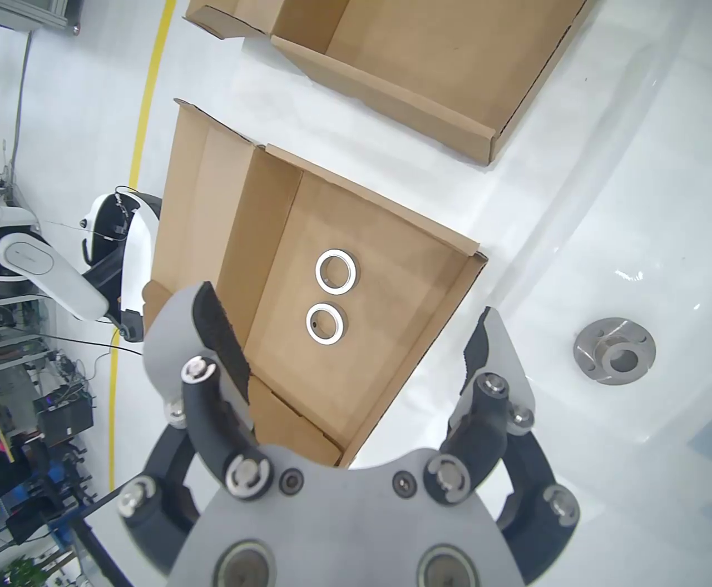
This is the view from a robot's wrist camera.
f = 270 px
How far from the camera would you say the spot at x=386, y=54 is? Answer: 238 millimetres
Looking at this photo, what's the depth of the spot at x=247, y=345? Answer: 391 millimetres
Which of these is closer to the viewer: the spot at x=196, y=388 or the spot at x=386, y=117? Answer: the spot at x=196, y=388
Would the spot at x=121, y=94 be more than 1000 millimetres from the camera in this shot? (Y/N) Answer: Y
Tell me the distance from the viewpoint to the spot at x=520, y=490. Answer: 70 millimetres
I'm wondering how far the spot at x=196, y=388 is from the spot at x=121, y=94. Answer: 2328 millimetres
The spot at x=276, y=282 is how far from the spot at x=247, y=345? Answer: 115 millimetres
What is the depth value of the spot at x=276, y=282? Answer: 346 millimetres
